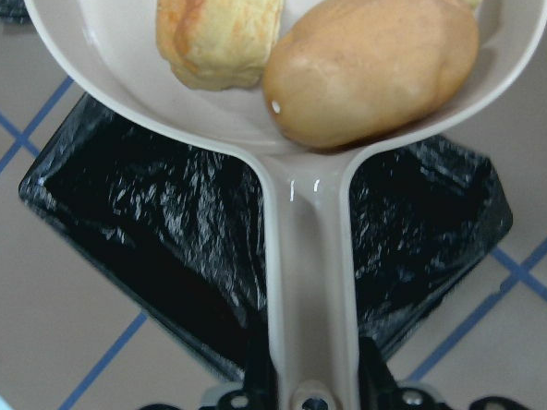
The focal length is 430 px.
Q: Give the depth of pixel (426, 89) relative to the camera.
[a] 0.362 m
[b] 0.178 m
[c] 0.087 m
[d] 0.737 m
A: b
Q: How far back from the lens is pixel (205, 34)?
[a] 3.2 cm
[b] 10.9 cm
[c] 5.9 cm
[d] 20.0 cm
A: d
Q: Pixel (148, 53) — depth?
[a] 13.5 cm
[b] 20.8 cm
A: b
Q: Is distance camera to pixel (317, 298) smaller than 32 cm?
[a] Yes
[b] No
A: a
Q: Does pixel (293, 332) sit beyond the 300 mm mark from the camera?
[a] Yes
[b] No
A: b
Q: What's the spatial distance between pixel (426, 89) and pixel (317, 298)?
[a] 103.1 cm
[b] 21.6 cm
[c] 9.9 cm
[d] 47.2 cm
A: c
